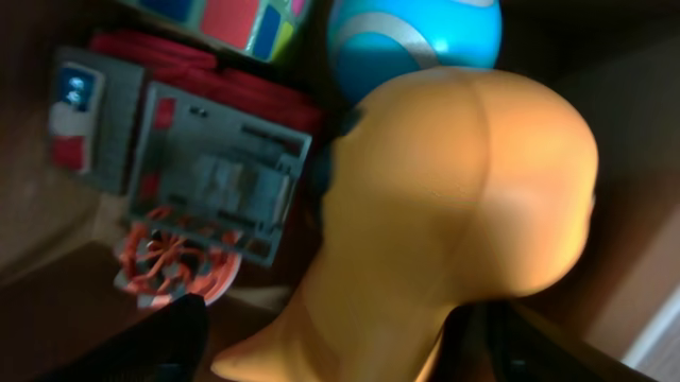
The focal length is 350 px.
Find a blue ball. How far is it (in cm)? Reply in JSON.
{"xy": [395, 37], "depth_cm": 10.3}
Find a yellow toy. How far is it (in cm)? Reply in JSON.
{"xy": [457, 201], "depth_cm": 7.8}
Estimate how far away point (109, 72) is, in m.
0.096
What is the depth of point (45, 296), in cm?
14.4
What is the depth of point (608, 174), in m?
0.093
